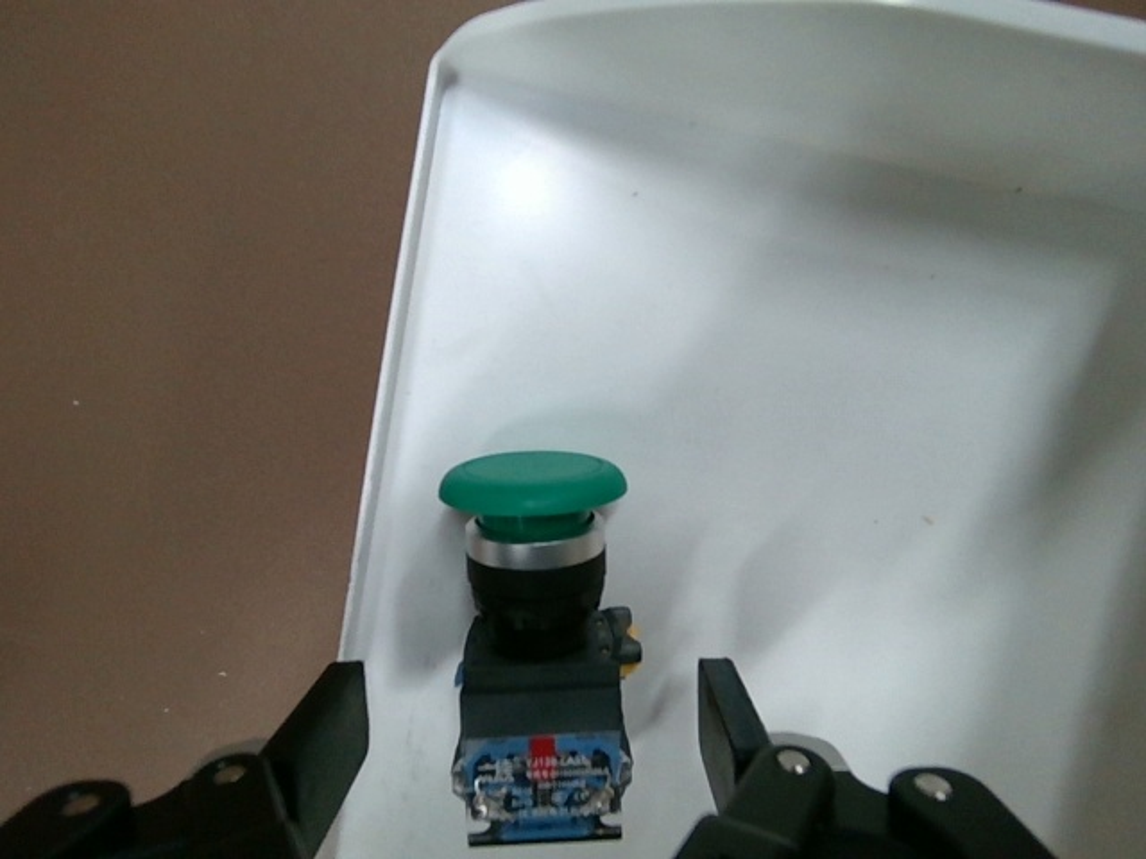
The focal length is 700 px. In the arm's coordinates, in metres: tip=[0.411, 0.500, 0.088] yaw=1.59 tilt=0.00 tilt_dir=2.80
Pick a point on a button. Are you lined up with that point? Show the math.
Button: pixel (534, 618)
Where the gripper would land: (531, 684)
Offset right in the image ~ 0.003 m
Offset up in the image ~ 0.027 m
Image right, in the arm's axes = (cos(yaw), sin(yaw)) = (cos(1.59), sin(1.59)) = (-0.019, 1.000)
Image up, in the arm's axes = (-sin(yaw), cos(yaw)) = (-1.000, -0.019)
Move = offset right * image right + offset up * image up = 0.003 * (-0.019, 1.000) + 0.027 * (-1.000, -0.019) = (-0.027, 0.002) m
New position = tip + move = (0.411, 0.500) + (-0.027, 0.002) = (0.384, 0.502) m
Distance to move = sqrt((-0.027)**2 + 0.002**2) = 0.027 m
Lined up (within 0.02 m)? 0.027 >= 0.02, so no
